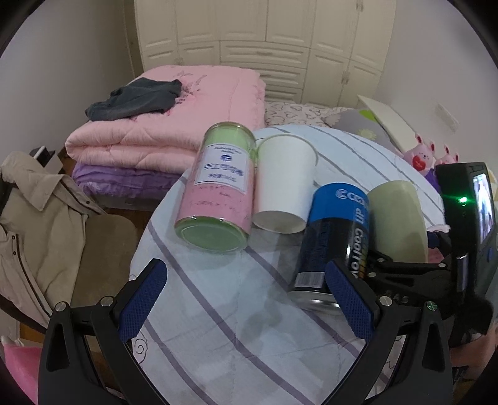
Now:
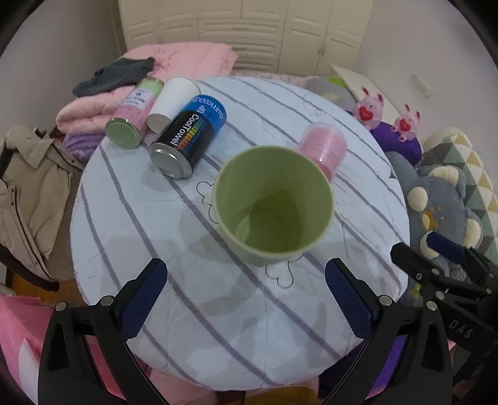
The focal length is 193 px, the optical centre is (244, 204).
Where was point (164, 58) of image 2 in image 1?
[191, 82]
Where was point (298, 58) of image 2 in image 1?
[323, 86]
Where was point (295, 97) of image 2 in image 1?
[390, 164]
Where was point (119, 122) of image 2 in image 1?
[219, 224]
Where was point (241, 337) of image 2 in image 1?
out of view
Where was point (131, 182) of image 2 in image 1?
[250, 322]
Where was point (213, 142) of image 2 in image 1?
hidden
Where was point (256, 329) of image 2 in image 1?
out of view
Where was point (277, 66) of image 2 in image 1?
[301, 95]
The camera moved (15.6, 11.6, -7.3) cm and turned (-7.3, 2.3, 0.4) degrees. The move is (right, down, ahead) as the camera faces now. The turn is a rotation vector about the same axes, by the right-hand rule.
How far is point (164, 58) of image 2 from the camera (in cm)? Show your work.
Same point in image 1: (191, 82)
Lens distortion: too large to triangulate
Depth: about 81.2 cm
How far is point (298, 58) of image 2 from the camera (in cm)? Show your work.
Same point in image 1: (323, 86)
Lens distortion: too large to triangulate
Depth: about 142.3 cm
